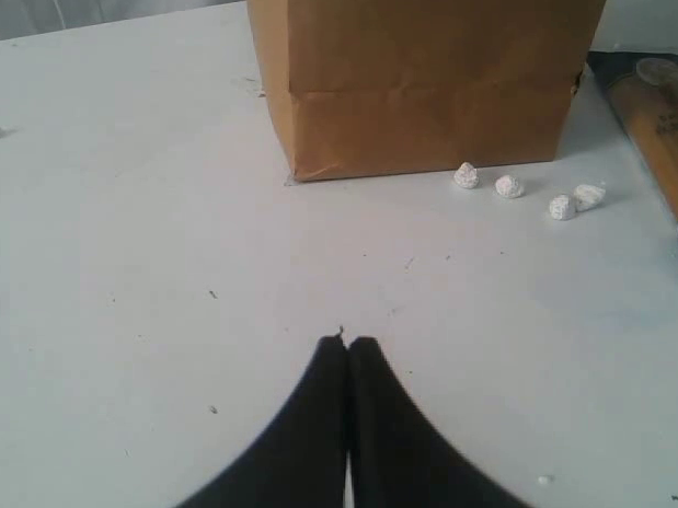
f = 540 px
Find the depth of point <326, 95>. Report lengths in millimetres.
Seen from the camera, point <326, 95> lies at a depth of 354 mm.
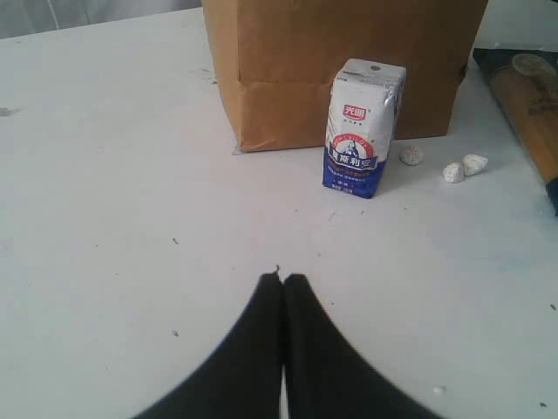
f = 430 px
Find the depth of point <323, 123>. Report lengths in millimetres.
Seen from the camera, point <323, 123> lies at a depth of 397 mm.
